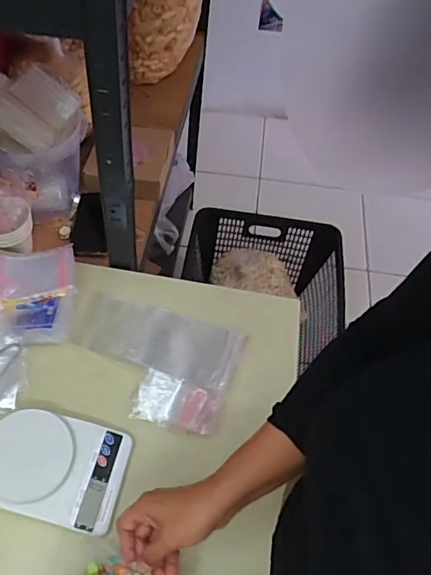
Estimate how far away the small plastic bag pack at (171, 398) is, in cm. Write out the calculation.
Endpoints: (136, 391), (219, 418)
Real size: about 11.8 cm
Apparent size = sqrt((219 - 136)^2 + (418 - 391)^2) = 87 px
Focal length: about 500 px
Depth = focal length * real size / apparent size = 500 * 11.8 / 87 = 67.8 cm
